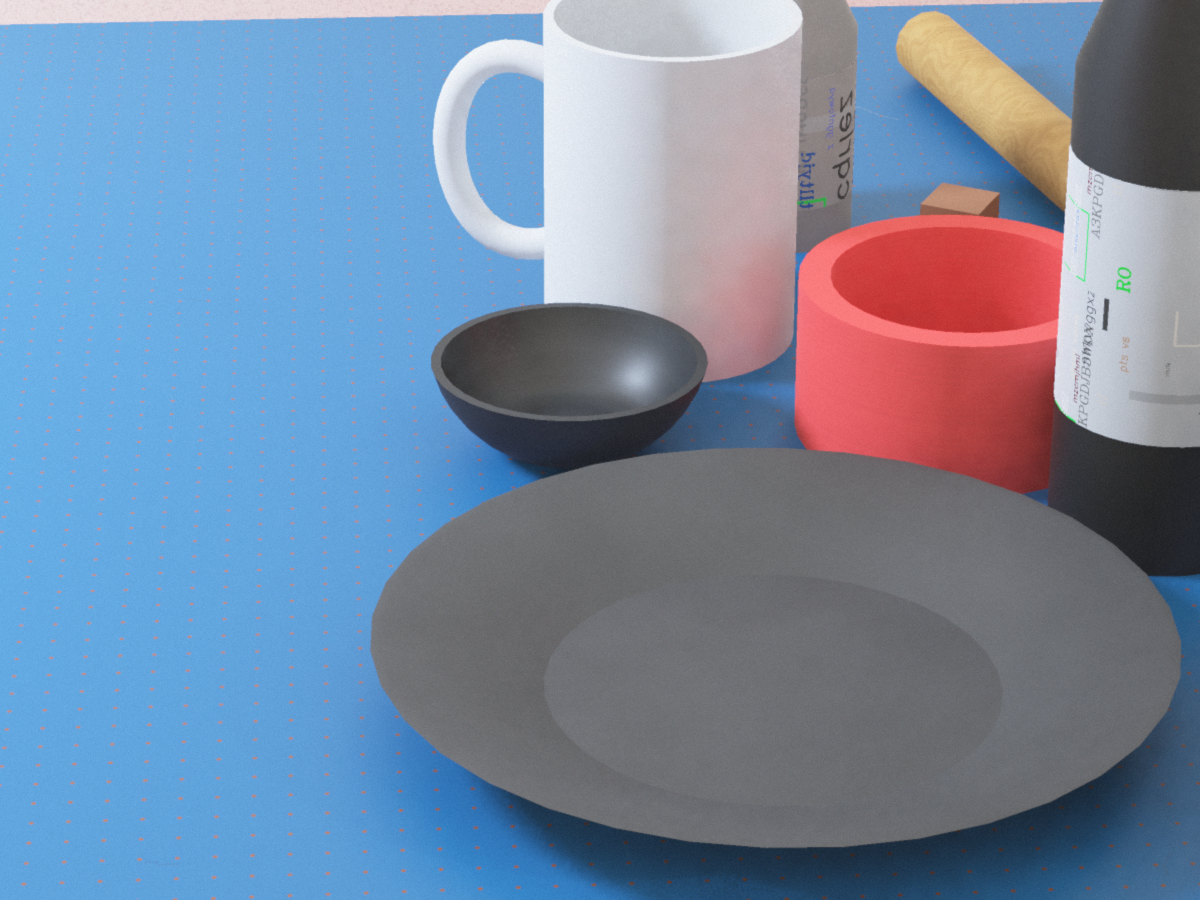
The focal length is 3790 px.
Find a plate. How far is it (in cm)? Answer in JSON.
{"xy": [775, 647], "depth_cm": 100.1}
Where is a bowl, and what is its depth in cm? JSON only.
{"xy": [569, 380], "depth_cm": 113.8}
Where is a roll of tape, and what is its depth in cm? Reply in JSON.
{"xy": [931, 374], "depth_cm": 107.0}
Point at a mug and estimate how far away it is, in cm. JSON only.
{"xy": [656, 164], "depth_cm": 112.1}
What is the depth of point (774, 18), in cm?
116.0
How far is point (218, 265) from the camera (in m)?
1.23
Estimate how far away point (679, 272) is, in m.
1.14
